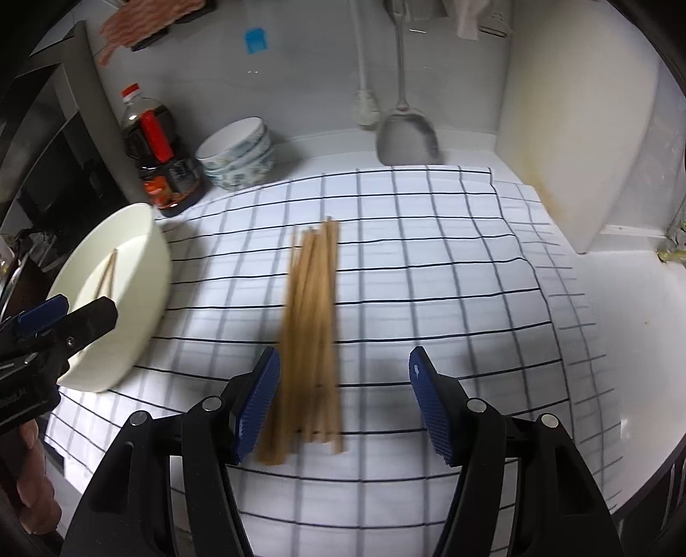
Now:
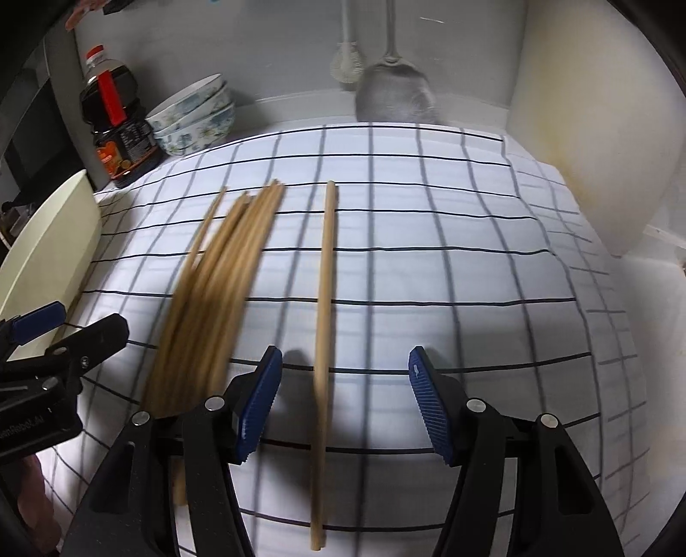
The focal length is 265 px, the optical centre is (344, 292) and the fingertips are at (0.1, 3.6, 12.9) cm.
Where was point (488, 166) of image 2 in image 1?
[479, 196]
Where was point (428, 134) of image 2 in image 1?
[435, 174]
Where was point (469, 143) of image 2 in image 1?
[465, 178]
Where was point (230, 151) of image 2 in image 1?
[283, 190]
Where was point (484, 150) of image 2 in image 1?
[477, 182]
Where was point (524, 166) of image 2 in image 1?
[507, 191]
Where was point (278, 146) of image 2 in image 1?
[325, 188]
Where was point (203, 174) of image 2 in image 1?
[263, 209]
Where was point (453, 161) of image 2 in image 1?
[454, 195]
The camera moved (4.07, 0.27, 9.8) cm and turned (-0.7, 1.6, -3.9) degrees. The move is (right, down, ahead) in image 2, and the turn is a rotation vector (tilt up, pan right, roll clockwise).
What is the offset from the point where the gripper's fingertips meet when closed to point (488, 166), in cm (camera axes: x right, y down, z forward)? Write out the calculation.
Match in image 1: (479, 196)
Lens distortion: too large to triangulate
Depth by eye: about 20.9 cm
Right of the camera: about 14.1 cm
Down from the camera: about -12.3 cm
Offset = (right, down, depth) - fingertips = (14.1, -12.3, 20.9) - (0.1, 3.6, 12.9) = (14.0, -15.9, 8.0) cm
Between the fingers? no
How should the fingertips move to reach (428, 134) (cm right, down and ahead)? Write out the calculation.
Match in image 1: (435, 174)
Lens distortion: too large to triangulate
Depth by eye: about 22.1 cm
Right of the camera: about 8.5 cm
Down from the camera: about -15.8 cm
Offset = (right, down, depth) - fingertips = (8.5, -15.8, 22.1) - (0.1, 3.6, 12.9) = (8.4, -19.4, 9.2) cm
Between the fingers? no
